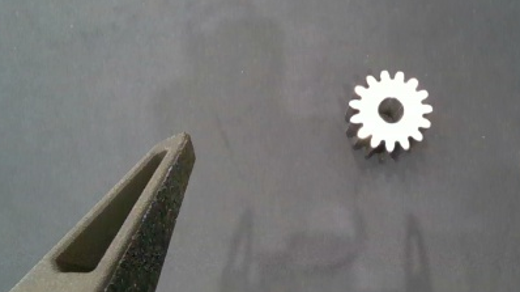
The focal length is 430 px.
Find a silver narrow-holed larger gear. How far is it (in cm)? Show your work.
Position in the image: (388, 108)
Endpoints: (389, 72), (389, 152)
Apparent span = 152 - 72 = 80 px
Real span: about 4.8 cm
Depth = focal length * real span / apparent span = 430 * 4.8 / 80 = 25.8 cm
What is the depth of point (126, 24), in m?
0.281
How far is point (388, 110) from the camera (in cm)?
27.0
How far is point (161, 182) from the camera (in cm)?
10.1
